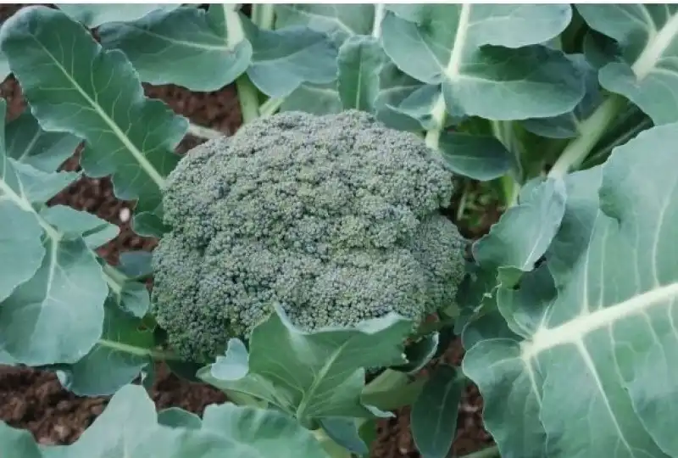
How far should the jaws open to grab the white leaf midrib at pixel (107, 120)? Approximately 0.2 inches
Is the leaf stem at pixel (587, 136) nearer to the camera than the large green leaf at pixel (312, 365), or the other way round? The large green leaf
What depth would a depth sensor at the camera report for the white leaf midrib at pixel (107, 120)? Approximately 28.0 inches
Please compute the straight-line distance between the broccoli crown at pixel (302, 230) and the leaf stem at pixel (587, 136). Approximately 7.7 inches
